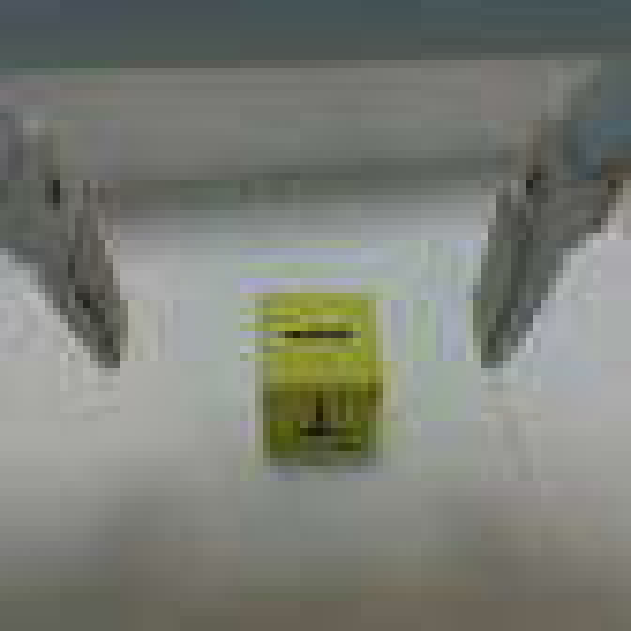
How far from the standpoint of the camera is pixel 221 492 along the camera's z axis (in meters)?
0.229

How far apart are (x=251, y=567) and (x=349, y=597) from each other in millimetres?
28

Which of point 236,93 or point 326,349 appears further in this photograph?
point 236,93

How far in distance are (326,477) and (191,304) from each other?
8.0 cm

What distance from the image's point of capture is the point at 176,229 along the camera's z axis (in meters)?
0.295

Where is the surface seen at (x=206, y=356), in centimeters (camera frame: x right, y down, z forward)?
(-3.8, 1.3, 26.0)

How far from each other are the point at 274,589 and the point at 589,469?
0.328 feet

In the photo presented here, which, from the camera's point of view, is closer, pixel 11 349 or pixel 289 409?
pixel 289 409

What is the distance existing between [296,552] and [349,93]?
166mm

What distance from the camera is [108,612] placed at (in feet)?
0.680

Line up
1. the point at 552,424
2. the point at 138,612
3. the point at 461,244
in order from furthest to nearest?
the point at 461,244 > the point at 552,424 > the point at 138,612

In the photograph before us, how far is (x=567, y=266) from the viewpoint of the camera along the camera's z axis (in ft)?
0.949

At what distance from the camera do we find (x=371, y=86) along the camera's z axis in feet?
0.957

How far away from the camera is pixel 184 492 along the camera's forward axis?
229 millimetres

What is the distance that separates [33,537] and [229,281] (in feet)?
0.347

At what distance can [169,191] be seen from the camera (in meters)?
0.308

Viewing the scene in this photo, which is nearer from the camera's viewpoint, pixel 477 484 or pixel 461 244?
pixel 477 484

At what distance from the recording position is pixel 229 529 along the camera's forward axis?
22.2 centimetres

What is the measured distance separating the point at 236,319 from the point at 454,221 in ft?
0.307

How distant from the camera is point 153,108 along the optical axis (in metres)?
0.286

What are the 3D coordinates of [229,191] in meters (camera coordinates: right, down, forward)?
(-0.037, -0.049, 0.309)

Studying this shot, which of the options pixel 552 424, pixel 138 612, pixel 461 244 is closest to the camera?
pixel 138 612

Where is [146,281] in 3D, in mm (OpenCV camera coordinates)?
(-62, -12, 279)
